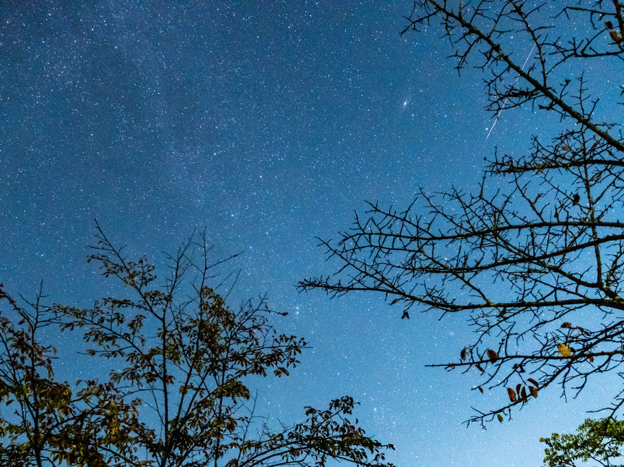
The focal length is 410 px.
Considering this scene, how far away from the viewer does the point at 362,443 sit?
520 cm

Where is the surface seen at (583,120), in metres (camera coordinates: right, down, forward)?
(1.90, -0.79, 2.89)

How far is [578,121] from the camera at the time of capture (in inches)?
115

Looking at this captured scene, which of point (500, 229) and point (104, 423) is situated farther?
point (104, 423)

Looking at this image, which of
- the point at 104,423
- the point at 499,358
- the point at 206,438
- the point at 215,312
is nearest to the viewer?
the point at 499,358

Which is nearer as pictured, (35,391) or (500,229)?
(500,229)

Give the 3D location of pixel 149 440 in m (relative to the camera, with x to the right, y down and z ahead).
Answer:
(-1.90, 2.43, 4.71)

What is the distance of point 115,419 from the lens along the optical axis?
3497 mm

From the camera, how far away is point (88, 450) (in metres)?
3.75

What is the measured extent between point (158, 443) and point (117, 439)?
4.00 ft

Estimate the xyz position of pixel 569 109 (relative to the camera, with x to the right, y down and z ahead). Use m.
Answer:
(1.80, -0.87, 2.88)

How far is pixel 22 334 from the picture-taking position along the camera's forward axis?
4104 millimetres

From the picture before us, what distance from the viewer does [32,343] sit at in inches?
163

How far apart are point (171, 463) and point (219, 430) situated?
639 millimetres

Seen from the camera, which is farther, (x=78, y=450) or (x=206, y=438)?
(x=206, y=438)

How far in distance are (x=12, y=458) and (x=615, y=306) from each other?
5299 millimetres

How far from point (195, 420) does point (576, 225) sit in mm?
4373

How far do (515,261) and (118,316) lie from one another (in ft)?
15.2

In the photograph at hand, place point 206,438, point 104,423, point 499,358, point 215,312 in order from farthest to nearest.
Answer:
point 215,312
point 206,438
point 104,423
point 499,358

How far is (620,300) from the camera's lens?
2669mm

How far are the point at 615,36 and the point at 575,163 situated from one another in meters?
1.28

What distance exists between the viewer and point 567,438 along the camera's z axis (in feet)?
33.1

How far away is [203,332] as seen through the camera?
18.4ft
